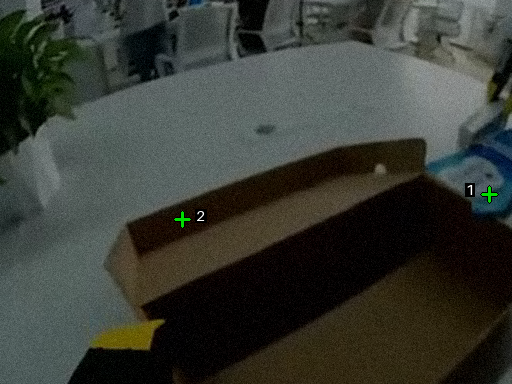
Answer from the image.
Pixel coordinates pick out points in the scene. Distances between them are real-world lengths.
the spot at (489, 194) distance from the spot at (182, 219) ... 15.2 inches
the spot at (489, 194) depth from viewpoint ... 13.3 inches
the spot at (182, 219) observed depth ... 14.9 inches
